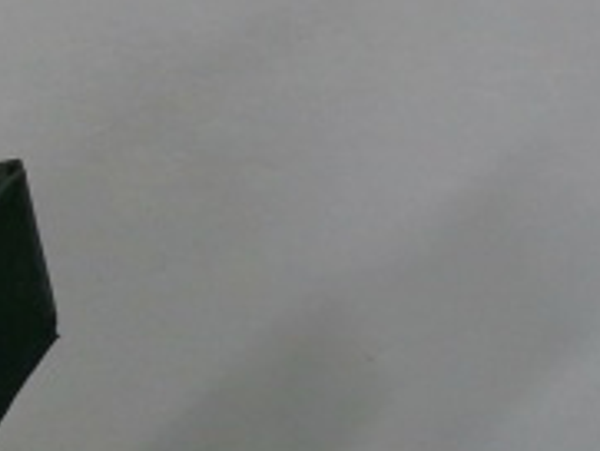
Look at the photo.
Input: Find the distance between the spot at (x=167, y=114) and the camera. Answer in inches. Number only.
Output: 6.9
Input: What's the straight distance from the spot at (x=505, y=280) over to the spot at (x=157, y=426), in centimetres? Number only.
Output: 8.0
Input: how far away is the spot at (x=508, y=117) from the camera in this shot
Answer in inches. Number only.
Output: 6.8
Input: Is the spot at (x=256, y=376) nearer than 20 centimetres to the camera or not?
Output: Yes.
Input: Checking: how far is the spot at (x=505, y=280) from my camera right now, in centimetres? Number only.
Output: 15.7
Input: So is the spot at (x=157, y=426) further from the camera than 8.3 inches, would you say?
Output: No.
